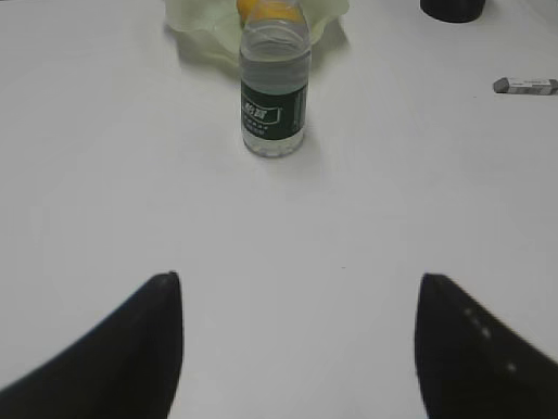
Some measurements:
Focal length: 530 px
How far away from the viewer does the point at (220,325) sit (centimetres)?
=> 38.0 cm.
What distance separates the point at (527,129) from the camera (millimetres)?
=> 514 mm.
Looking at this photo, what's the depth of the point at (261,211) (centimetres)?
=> 44.4 cm.
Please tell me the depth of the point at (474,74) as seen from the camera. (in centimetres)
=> 56.8 cm.
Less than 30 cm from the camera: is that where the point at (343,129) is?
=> No.
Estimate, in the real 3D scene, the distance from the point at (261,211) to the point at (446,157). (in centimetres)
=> 18.1 cm.
